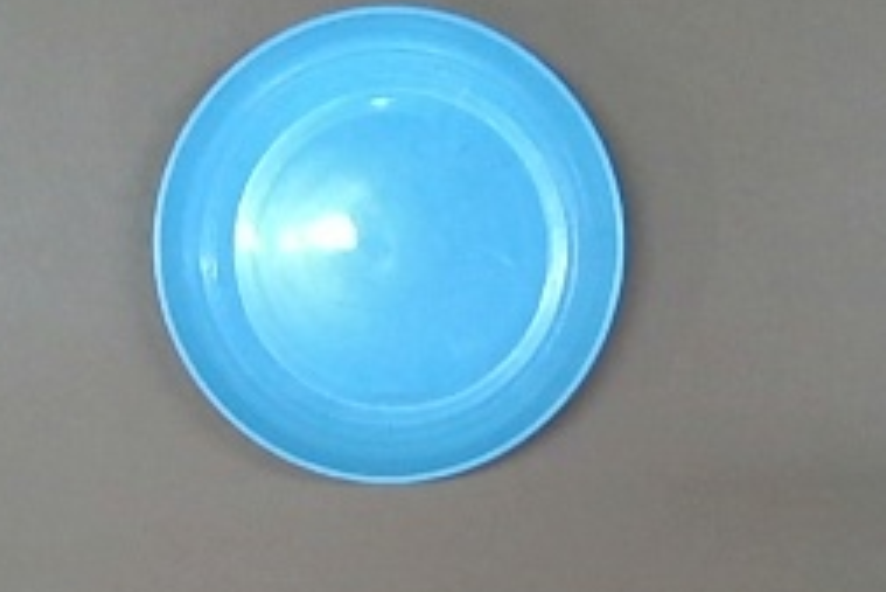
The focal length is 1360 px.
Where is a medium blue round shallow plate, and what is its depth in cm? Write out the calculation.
Position in the image: (390, 246)
Edge pixels: (152, 245), (625, 245)
Apparent size = 625 − 152 = 473 px
Real size ≈ 20.2 cm
Depth = focal length × real size ÷ apparent size = 1360 × 20.2 ÷ 473 = 58.1 cm
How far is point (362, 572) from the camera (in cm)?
61.3
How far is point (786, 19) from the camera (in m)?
0.58
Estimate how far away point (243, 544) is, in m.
0.61
